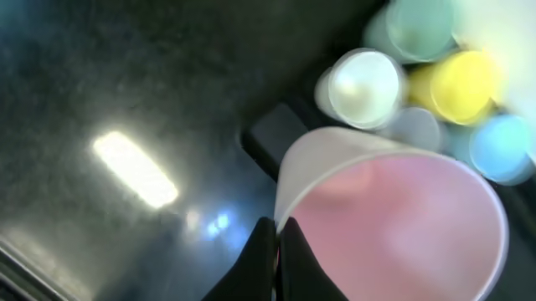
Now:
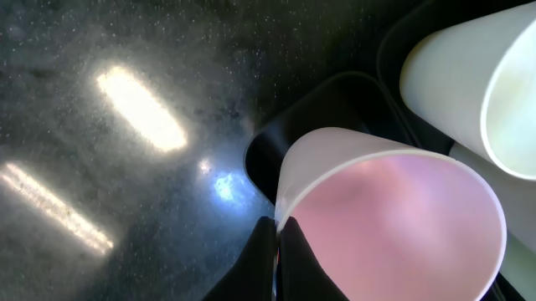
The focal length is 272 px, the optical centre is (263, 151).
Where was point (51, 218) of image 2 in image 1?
[119, 191]
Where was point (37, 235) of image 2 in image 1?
[110, 203]
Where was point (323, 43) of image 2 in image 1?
[267, 81]
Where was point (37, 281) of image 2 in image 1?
[107, 236]
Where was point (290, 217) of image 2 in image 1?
on the gripper
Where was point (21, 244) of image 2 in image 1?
[100, 210]
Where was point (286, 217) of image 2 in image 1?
on the gripper
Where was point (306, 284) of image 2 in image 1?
on the gripper
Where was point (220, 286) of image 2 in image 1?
on the gripper
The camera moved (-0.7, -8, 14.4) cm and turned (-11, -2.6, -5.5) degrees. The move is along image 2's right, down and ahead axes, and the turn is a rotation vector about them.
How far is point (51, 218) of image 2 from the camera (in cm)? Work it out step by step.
Match in image 1: (119, 191)
Lens distortion: small
Without the rotation = (119, 191) rotated by (11, 2.6, 5.5) degrees = (135, 125)
Disparity in y = 125 - 218 = -93 px
Pixels from centre = 125 - 151 = -26 px
Depth = (focal length * move down - pixels from centre * move ahead) / disparity = (272 * (-8) - (-26) * 14.4) / (-93) = (-2176 - (-374.4)) / (-93) = -1801.6 / (-93) = 19.4 cm
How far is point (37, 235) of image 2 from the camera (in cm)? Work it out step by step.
Match in image 1: (110, 203)
Lens distortion: small
Without the rotation = (110, 203) rotated by (11, 2.6, 5.5) degrees = (126, 136)
Disparity in y = 136 - 235 = -99 px
Pixels from centre = 136 - 151 = -15 px
Depth = (focal length * move down - pixels from centre * move ahead) / disparity = (272 * (-8) - (-15) * 14.4) / (-99) = (-2176 - (-216)) / (-99) = -1960 / (-99) = 19.8 cm
